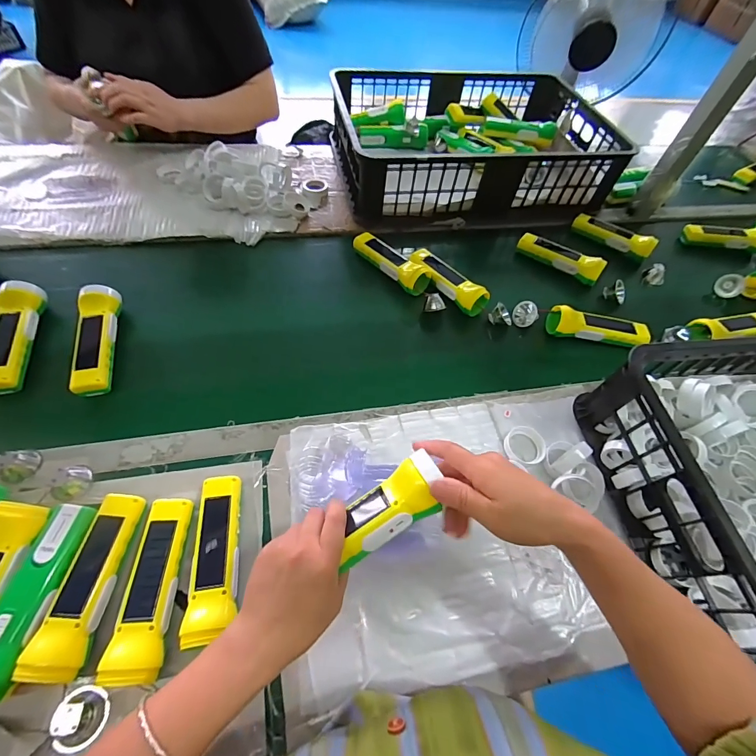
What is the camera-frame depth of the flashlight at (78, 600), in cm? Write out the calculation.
Edges: (139, 496), (38, 684)
Actual size parallel to the image plane ~ 21.5 cm
Apparent size = sqrt((139 - 38)**2 + (684 - 496)**2) = 213 px
Focal length ~ 370 px
Depth = focal length * actual size / apparent size = 370 * 21.5 / 213 = 37.3 cm
